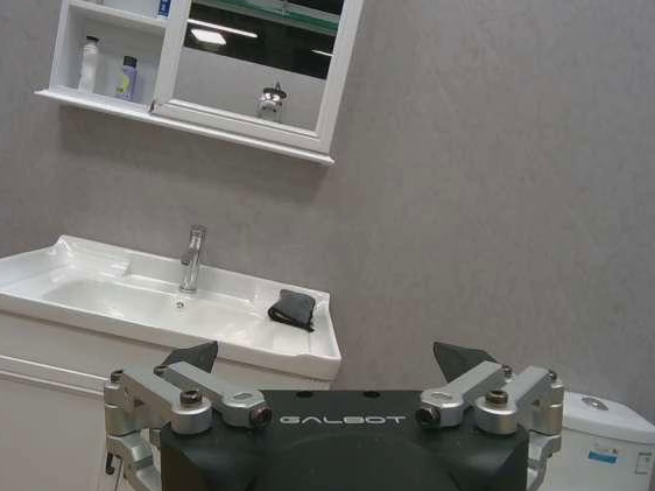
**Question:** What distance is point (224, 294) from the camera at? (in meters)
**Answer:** Roughly 1.31 metres

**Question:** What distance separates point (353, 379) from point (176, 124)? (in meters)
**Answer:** Roughly 0.90 metres

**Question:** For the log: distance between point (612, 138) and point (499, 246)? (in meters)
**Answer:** Roughly 0.45 metres

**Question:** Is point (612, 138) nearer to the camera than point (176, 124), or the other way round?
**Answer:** Point (176, 124)

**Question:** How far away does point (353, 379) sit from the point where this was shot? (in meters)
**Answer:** Roughly 1.41 metres

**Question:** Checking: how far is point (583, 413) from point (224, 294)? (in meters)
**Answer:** Roughly 1.06 metres

